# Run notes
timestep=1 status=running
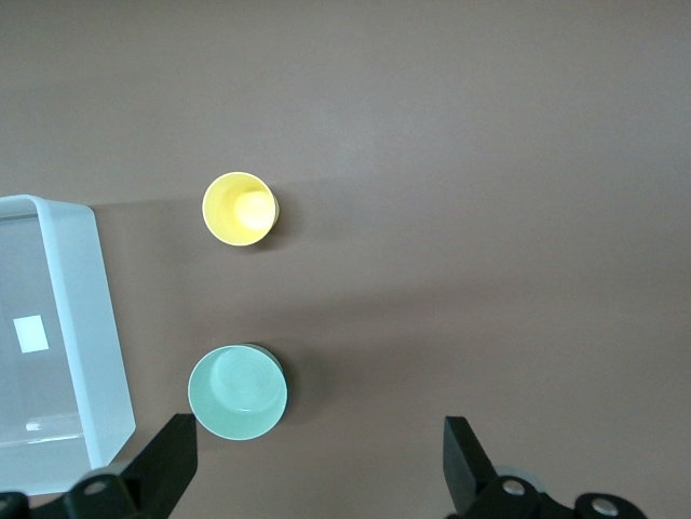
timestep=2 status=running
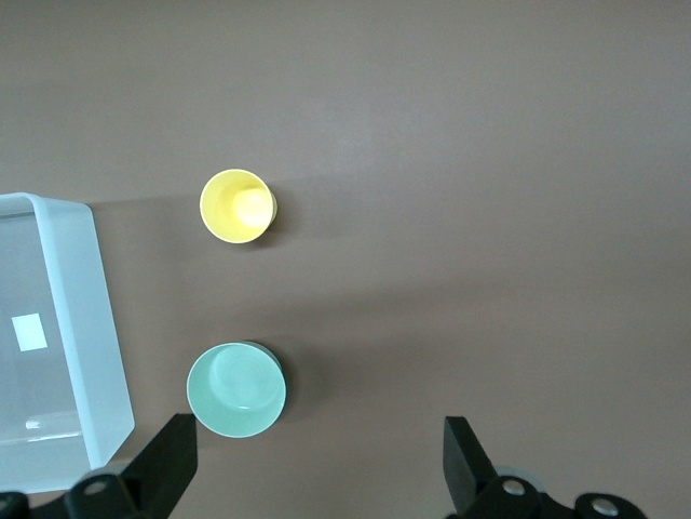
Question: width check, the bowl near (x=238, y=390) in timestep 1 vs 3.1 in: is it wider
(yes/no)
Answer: yes

